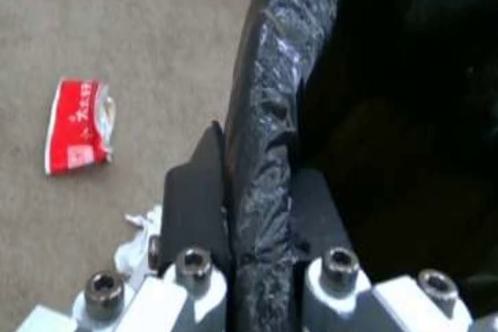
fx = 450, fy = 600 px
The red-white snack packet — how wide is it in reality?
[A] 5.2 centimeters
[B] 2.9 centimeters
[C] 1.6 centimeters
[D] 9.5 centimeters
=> [D]
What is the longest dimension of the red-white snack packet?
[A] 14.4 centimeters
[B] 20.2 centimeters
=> [A]
